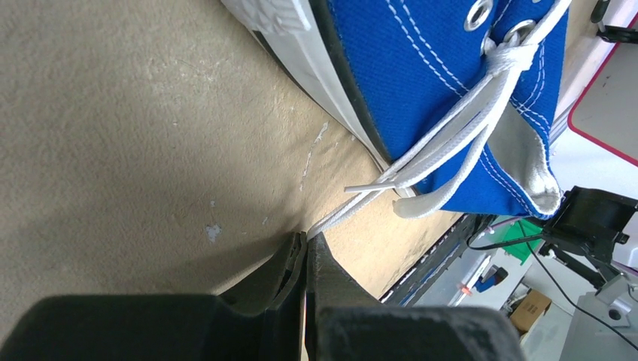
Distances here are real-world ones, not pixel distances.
**what is distance between the point at (521, 287) and the point at (119, 173)**
~134.2 inches

**Along the viewing direction, how far away is the point at (404, 127)?**
~4.1 inches

**In terms of distance to the camera, which is greater: the point at (359, 182) or the point at (70, 116)?**
the point at (359, 182)

**checking depth order, the point at (119, 173) or the point at (600, 62) nearer the camera?**
the point at (119, 173)

**In three-dimensional space, how far apart are the point at (70, 116) and the point at (573, 128)?**
~22.6 inches

